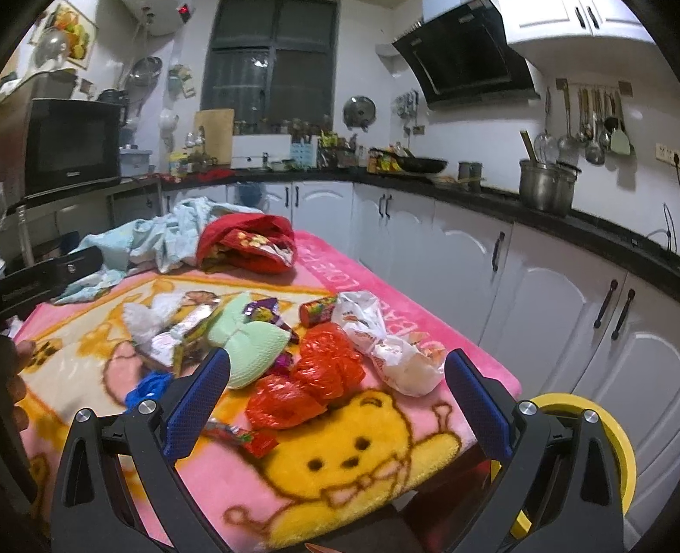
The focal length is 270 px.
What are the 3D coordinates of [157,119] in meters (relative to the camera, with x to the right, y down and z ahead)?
(-1.261, -1.092, 1.264)

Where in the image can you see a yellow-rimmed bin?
(616, 448)

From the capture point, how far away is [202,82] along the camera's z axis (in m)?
1.48

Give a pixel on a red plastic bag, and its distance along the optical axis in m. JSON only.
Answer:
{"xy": [314, 383], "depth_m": 0.213}

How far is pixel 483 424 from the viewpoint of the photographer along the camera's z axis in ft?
0.23

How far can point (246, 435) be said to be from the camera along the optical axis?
0.17 metres

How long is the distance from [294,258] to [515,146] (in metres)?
1.30

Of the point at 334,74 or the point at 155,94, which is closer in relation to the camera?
the point at 155,94

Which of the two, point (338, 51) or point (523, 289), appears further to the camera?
point (338, 51)

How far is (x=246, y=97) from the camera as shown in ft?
5.85

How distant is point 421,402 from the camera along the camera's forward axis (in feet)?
0.82

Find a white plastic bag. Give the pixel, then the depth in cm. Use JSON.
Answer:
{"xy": [391, 353], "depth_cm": 25.9}

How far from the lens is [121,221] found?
1.21 meters

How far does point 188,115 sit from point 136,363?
2.12 metres

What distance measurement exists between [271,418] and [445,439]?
0.533 feet

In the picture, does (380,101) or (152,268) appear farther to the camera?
(380,101)

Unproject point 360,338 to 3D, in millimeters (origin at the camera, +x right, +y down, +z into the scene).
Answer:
(23, 72, 303)

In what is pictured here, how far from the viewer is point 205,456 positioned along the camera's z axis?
167 mm

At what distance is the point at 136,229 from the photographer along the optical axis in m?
0.50

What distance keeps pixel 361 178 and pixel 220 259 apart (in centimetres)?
124.1
